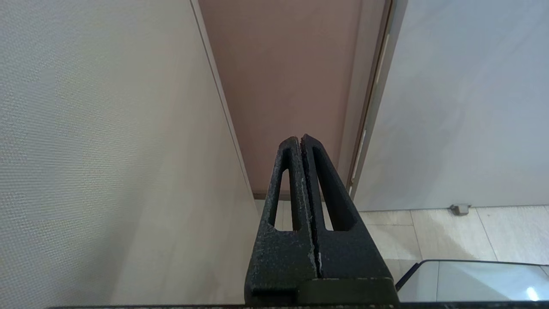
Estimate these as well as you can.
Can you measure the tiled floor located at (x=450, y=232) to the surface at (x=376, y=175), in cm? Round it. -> 29 centimetres
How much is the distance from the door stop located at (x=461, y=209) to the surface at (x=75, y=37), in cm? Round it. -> 91 centimetres
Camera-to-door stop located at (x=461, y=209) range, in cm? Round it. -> 77 centimetres
